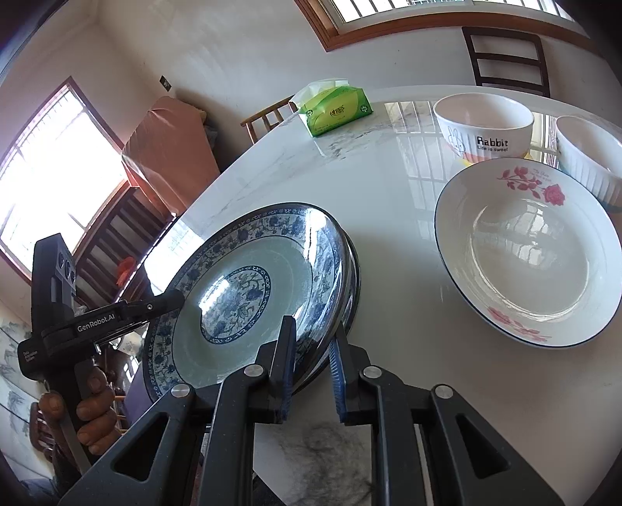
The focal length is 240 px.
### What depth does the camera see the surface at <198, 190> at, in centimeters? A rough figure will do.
Depth: 191 cm.

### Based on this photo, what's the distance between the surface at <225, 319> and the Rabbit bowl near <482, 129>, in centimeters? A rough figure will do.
Approximately 28 cm.

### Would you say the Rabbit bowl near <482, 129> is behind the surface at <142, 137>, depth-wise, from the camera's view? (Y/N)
N

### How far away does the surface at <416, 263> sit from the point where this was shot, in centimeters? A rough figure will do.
Approximately 18 cm.

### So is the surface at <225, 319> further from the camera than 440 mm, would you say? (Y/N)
N

